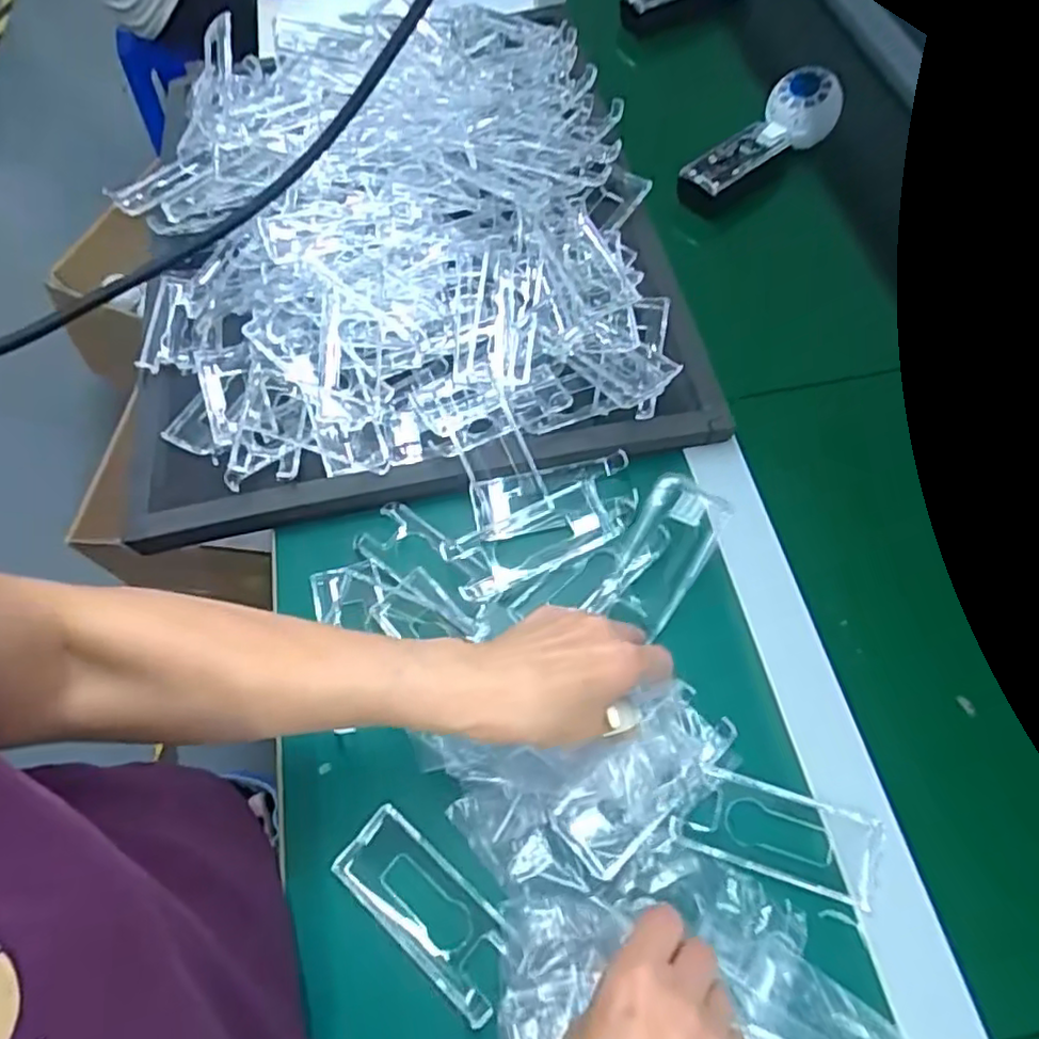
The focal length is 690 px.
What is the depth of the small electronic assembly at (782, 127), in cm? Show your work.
Edges: (704, 196), (837, 76)
Actual size ≈ 15.8 cm
Size in pixels = sqrt((837 - 704)^2 + (196 - 76)^2) = 179 px
Distance = focal length * actual size / size in pixels = 690 * 15.8 / 179 = 60.9 cm
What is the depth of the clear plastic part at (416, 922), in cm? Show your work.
Edges: (347, 844), (496, 1010)
Actual size ≈ 11.8 cm
Size in pixels = sqrt((496 - 347)^2 + (1010 - 844)^2) = 223 px
Distance = focal length * actual size / size in pixels = 690 * 11.8 / 223 = 36.5 cm
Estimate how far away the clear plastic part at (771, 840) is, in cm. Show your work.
Edges: (690, 814), (874, 878)
Actual size ≈ 10.4 cm
Size in pixels = sqrt((874 - 690)^2 + (878 - 814)^2) = 195 px
Distance = focal length * actual size / size in pixels = 690 * 10.4 / 195 = 36.8 cm
